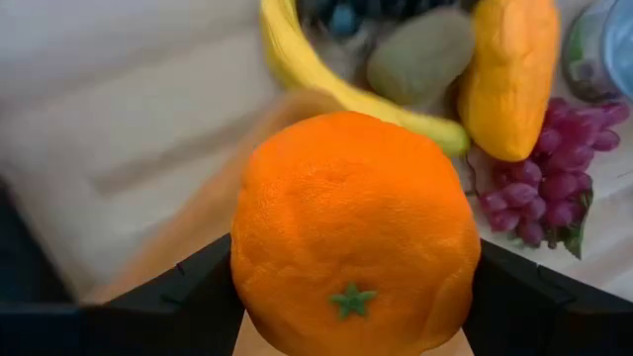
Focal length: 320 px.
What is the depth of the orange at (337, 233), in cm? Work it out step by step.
Physical size ≈ 6.0 cm
Edge pixels: (231, 233), (478, 233)
Size in pixels = 478 − 231 = 247 px
Distance = focal length × physical size ÷ size in pixels = 320 × 6.0 ÷ 247 = 7.8 cm
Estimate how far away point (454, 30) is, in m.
0.195
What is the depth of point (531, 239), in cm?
23.6
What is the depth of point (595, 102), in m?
0.243
